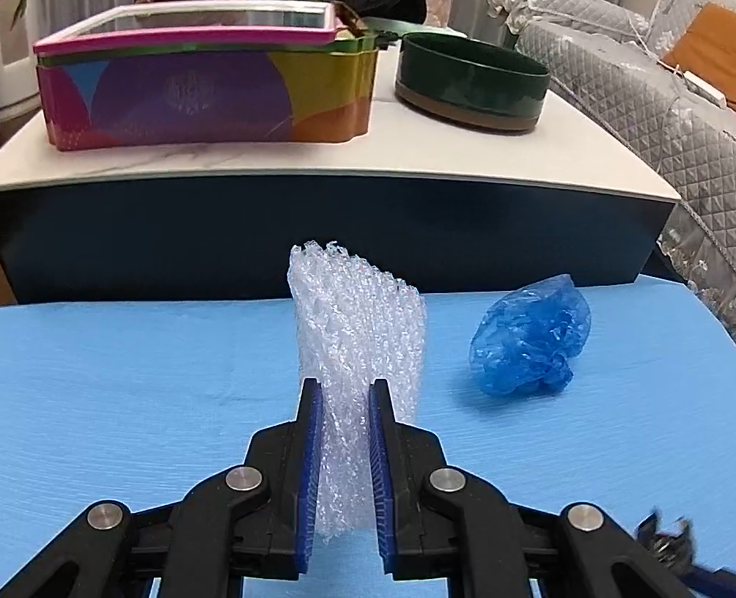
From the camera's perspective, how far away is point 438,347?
30.7cm

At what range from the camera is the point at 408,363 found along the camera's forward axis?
141mm

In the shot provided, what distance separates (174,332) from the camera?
28.3 cm

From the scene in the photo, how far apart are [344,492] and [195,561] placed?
0.067 meters

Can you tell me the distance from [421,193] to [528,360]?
127 mm

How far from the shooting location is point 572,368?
12.10 inches

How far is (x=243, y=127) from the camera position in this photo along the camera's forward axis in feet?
0.889

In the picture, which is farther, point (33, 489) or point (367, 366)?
point (33, 489)

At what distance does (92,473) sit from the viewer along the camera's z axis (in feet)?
0.657

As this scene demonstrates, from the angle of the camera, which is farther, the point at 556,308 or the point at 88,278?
the point at 88,278

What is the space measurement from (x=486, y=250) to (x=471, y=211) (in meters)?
0.040

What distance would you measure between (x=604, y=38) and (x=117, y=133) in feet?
5.868

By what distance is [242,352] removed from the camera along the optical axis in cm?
28.2

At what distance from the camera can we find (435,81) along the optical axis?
1.107 feet

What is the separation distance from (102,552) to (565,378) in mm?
288

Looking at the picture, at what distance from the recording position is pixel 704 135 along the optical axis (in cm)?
71.9

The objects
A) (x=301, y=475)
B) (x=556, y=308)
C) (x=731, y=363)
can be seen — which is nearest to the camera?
(x=301, y=475)

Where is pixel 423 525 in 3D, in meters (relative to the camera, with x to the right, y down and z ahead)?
(0.010, 0.039, 0.070)

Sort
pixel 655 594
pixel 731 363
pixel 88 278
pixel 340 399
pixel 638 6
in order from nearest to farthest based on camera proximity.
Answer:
1. pixel 655 594
2. pixel 340 399
3. pixel 88 278
4. pixel 731 363
5. pixel 638 6

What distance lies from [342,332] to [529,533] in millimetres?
81

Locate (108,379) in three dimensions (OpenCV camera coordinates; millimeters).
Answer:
(-162, 52, 246)

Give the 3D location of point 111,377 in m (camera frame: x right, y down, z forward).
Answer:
(-0.160, 0.051, 0.247)
